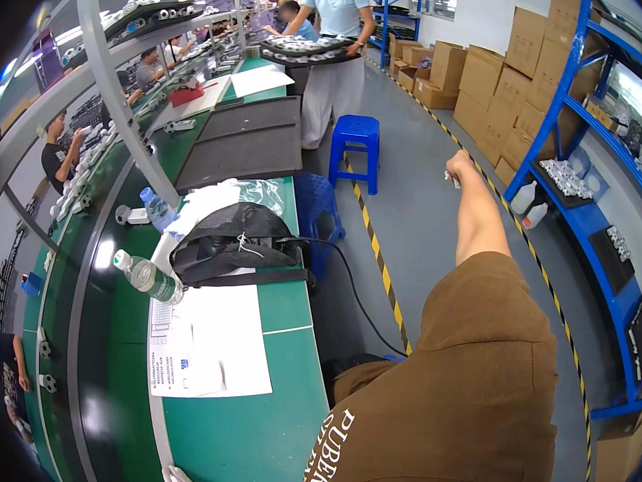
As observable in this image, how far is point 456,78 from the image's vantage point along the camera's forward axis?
79.55 inches

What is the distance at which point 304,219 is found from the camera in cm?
103.2

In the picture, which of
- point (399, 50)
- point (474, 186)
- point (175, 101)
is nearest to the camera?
point (474, 186)

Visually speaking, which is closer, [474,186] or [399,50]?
[474,186]

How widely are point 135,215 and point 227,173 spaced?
13.13 inches

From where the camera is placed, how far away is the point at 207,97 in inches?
44.86

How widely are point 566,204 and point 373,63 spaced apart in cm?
432.4

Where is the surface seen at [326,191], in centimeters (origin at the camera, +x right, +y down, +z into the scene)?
(2.3, -22.4, 110.1)

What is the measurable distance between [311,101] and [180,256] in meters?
1.62

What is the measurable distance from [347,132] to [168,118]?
3.488 ft

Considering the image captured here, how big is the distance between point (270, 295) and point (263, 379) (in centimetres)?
16.3

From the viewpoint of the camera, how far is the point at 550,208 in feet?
4.44

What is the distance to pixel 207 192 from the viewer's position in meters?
0.63

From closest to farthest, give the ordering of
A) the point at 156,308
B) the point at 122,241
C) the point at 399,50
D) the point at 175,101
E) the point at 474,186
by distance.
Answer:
the point at 474,186 < the point at 156,308 < the point at 122,241 < the point at 175,101 < the point at 399,50

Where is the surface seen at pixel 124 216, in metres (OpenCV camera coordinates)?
(-0.640, -0.080, 0.603)

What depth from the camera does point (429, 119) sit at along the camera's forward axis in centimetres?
241.0

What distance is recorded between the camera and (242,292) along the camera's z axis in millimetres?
479

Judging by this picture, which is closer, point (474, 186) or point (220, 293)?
point (474, 186)

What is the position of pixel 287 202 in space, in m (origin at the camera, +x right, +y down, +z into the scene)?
(-0.084, -0.096, 0.607)

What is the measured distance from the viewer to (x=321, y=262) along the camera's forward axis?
1248mm

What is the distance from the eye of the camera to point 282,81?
1.13 m

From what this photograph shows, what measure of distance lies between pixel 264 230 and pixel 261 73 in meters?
1.35
